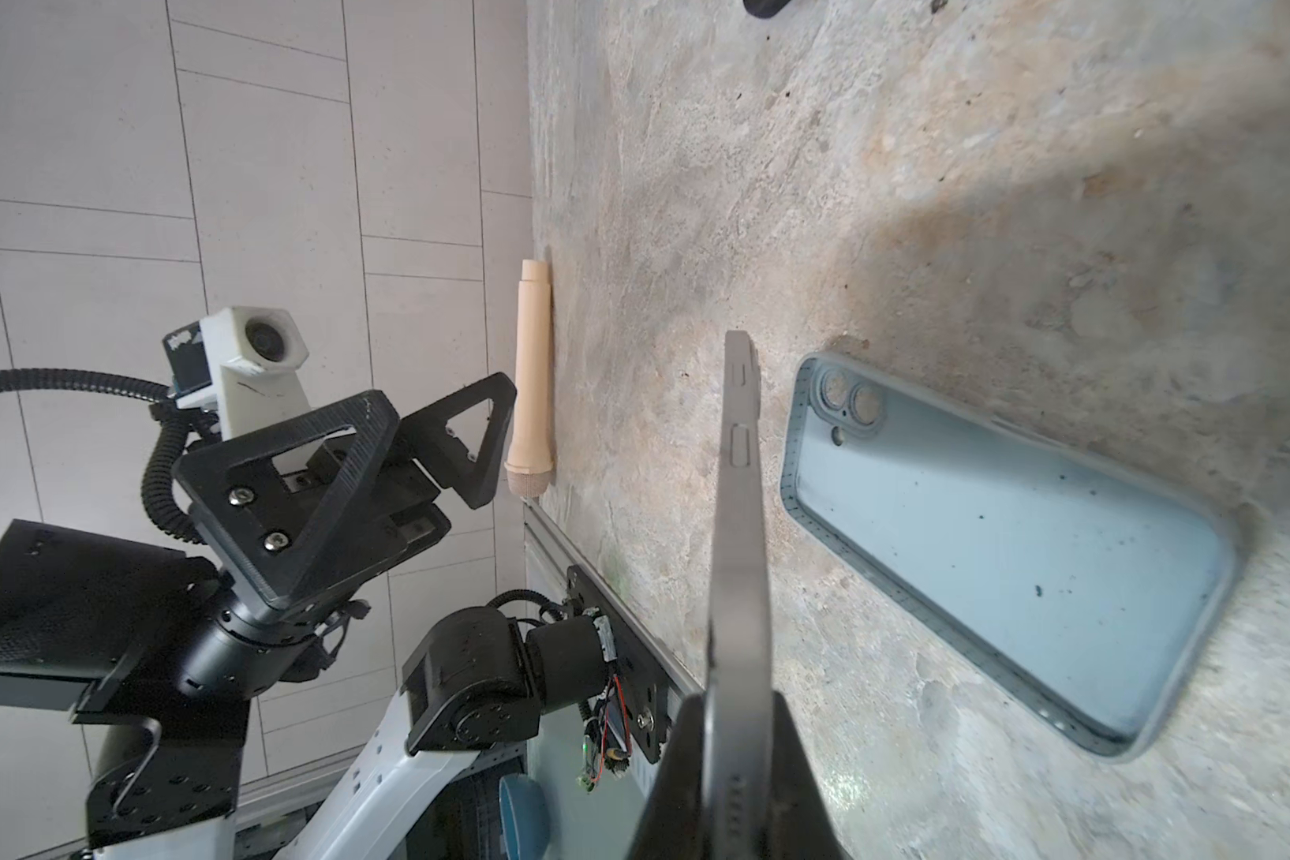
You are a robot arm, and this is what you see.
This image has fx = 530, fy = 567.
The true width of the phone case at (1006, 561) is 7.6 cm.
